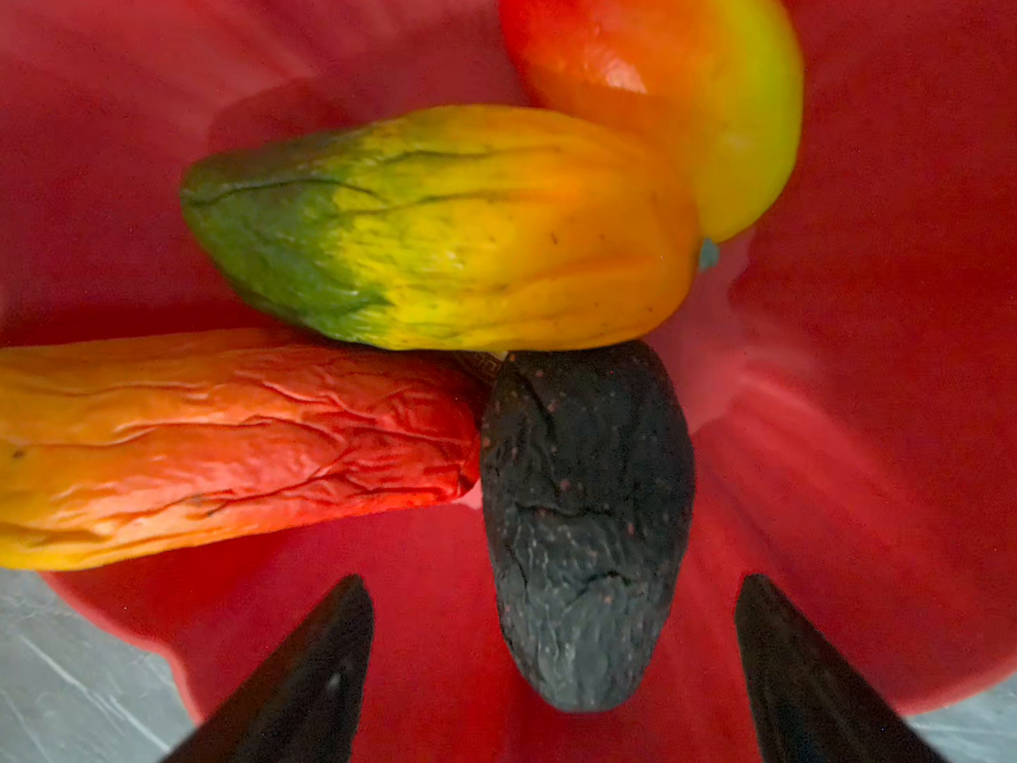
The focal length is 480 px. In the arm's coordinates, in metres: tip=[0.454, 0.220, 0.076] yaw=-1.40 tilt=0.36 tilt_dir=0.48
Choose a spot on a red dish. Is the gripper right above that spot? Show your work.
Red dish: pixel (962, 283)
Where the gripper would land: (555, 599)
Gap right in the picture: about 0.084 m
Gap up in the picture: about 0.059 m
Picture right, in the arm's axes = (cos(yaw), sin(yaw)) = (cos(-1.40), sin(-1.40)) = (0.170, -0.985)
Picture up, in the arm's axes = (-sin(yaw), cos(yaw)) = (0.985, 0.170)
Move = gap right * picture right + gap up * picture up = 0.084 * (0.170, -0.985) + 0.059 * (0.985, 0.170) = (0.072, -0.073) m
Goal = tip + move = (0.454, 0.220) + (0.072, -0.073) = (0.526, 0.147) m
Length of the move = sqrt(0.072^2 + (-0.073)^2) = 0.103 m
Lined up (within 0.02 m)? 0.103 >= 0.02, so no
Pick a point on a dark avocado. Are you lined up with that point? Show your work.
Dark avocado: pixel (584, 506)
Where the gripper would land: (555, 599)
Gap right in the picture: about 0.005 m
Gap up in the picture: about 0.017 m
Picture right, in the arm's axes = (cos(yaw), sin(yaw)) = (cos(-1.40), sin(-1.40)) = (0.170, -0.985)
Picture up, in the arm's axes = (-sin(yaw), cos(yaw)) = (0.985, 0.170)
Move = gap right * picture right + gap up * picture up = 0.005 * (0.170, -0.985) + 0.017 * (0.985, 0.170) = (0.018, -0.002) m
Goal = tip + move = (0.454, 0.220) + (0.018, -0.002) = (0.472, 0.218) m
Length of the move = sqrt(0.018^2 + (-0.002)^2) = 0.018 m
Lined up (within 0.02 m)? 0.018 < 0.02, so yes
